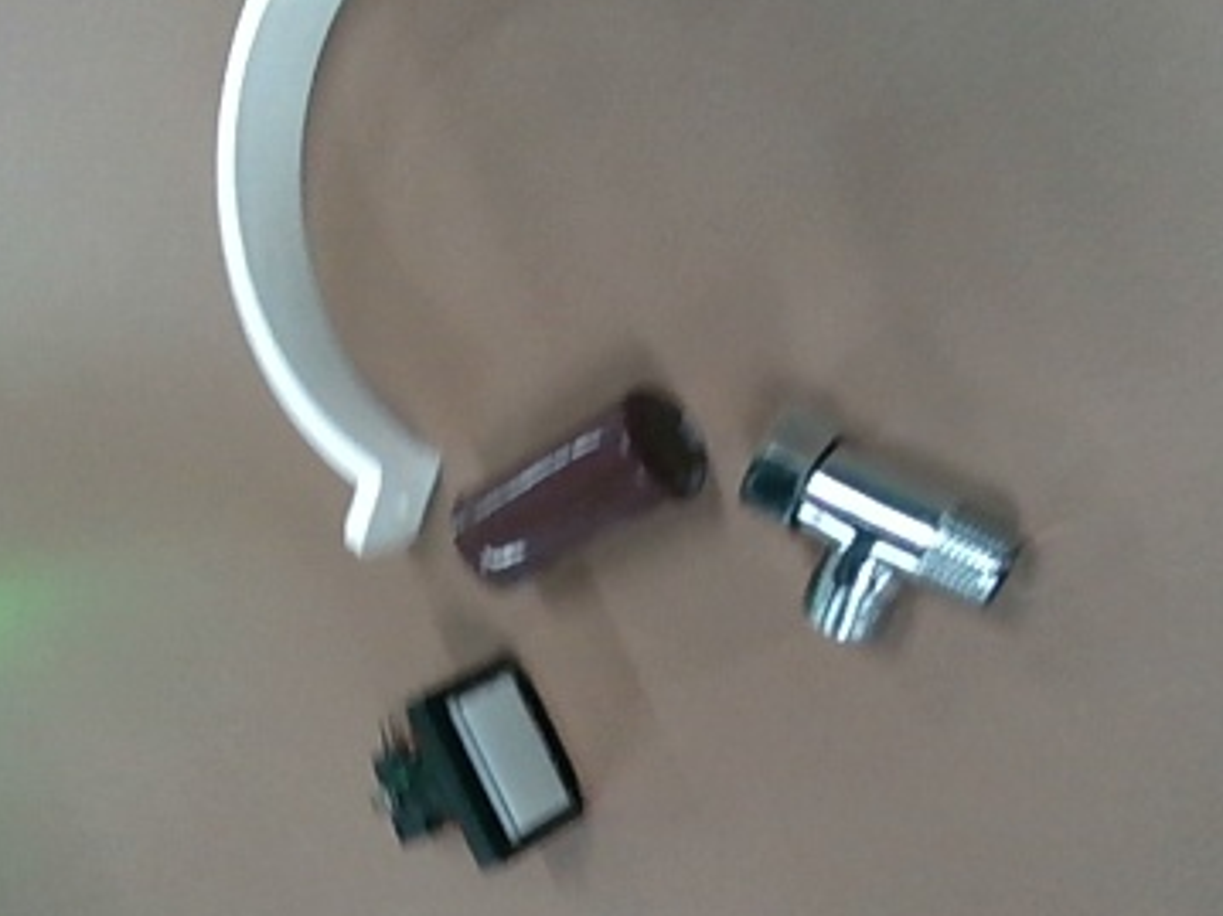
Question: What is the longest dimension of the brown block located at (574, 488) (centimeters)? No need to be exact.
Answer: 7 centimeters

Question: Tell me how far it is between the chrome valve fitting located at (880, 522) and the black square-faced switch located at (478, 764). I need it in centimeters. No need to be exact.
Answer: 13 centimeters

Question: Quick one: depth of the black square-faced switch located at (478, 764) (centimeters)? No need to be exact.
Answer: 35 centimeters

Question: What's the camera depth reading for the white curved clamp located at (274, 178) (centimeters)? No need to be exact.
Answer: 36 centimeters

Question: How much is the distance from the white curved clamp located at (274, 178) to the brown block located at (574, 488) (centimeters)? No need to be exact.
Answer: 13 centimeters

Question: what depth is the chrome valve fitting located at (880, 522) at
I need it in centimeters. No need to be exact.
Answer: 28 centimeters

